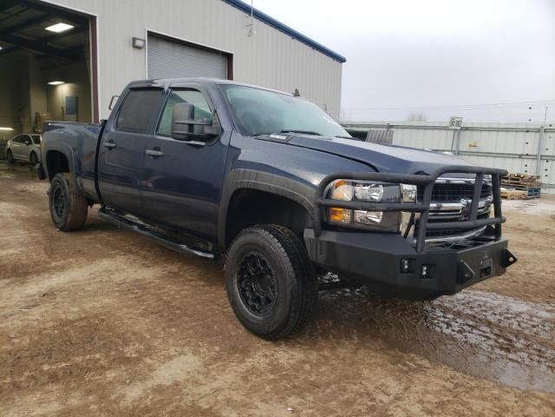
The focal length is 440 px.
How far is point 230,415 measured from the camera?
222cm

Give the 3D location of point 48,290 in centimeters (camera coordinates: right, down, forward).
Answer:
(-201, 72, 385)

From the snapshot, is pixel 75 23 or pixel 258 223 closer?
pixel 258 223

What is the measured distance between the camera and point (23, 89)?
27.7 m

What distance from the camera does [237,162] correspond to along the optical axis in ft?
10.9

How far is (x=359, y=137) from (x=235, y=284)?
2564mm

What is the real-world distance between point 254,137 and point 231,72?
11.2 meters

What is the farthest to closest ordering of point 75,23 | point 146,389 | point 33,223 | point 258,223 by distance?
point 75,23 > point 33,223 > point 258,223 > point 146,389

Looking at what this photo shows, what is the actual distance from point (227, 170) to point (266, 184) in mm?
481

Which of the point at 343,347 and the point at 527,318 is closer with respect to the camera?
the point at 343,347

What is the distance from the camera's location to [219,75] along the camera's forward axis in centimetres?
1386

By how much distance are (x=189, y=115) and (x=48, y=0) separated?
782 cm

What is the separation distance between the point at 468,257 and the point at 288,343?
1.31 m

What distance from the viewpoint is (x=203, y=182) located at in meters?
3.60

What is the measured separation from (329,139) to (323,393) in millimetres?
1802

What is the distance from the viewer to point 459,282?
259cm

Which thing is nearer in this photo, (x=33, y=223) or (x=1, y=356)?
(x=1, y=356)

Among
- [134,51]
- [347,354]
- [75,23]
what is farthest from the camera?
[75,23]

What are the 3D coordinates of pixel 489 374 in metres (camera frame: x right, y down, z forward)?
(1.33, 1.04, 2.76)

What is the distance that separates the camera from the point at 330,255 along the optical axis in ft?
8.75

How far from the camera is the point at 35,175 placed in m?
14.7

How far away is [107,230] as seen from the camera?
6367mm

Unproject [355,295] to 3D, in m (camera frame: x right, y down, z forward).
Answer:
(0.72, 0.81, 4.09)
